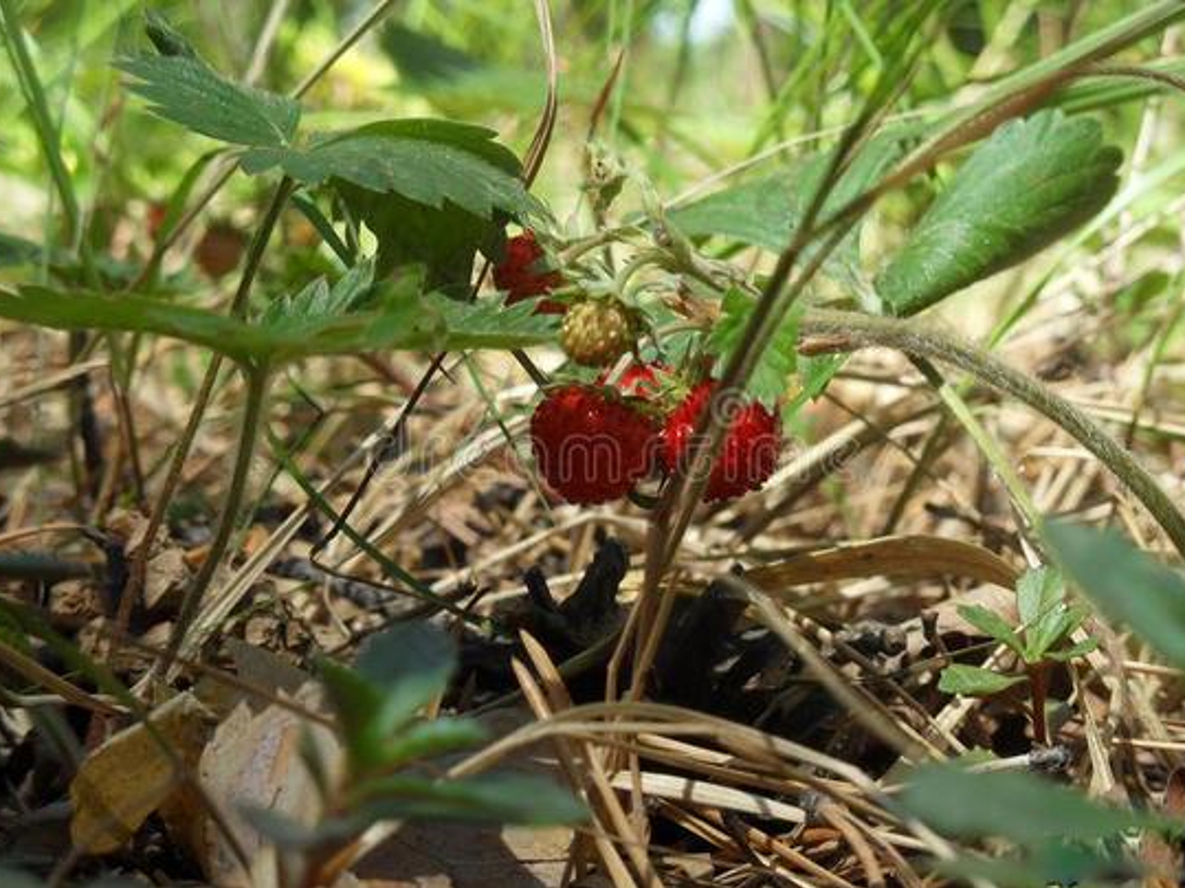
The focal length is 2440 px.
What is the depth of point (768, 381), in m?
0.23
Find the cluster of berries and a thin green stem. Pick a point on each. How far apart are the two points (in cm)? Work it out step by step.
Cluster of berries: at (627, 407), depth ≈ 23.2 cm
Thin green stem: at (198, 407), depth ≈ 25.2 cm
Offset across the image ≈ 4.5 cm
Depth offset = 25.2 − 23.2 = 2.0 cm
Distance = √(offset across the image² + depth offset²) = √(4.5² + 2.0²) = 4.9 cm
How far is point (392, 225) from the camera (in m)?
0.25
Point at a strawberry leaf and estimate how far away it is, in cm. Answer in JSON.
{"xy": [412, 165], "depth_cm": 23.7}
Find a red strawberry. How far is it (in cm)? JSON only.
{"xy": [590, 442], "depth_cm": 23.0}
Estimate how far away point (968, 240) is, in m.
0.27
